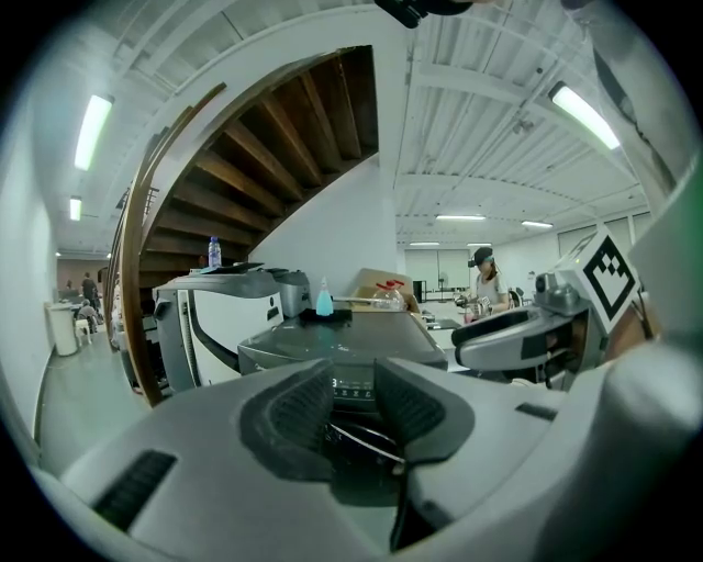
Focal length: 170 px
Checking: how far is point (x=327, y=270) from my camera right now?
182 cm
Work out which of point (x=287, y=298) and point (x=423, y=146) is closer to the camera.
Point (x=287, y=298)
How far is point (x=409, y=214) to point (x=328, y=153)?
307 cm
Tell me which of point (x=328, y=153) and point (x=380, y=130) sits nearer to the lens.
Point (x=380, y=130)
Check whether the distance from the camera to point (x=358, y=125) is below 200 cm. Yes or no?
Yes
What's the distance to point (x=409, y=214) from the camera position?
392 cm
If you stretched a string from point (x=358, y=125) straight to point (x=380, y=130), how long would it be?
29 cm
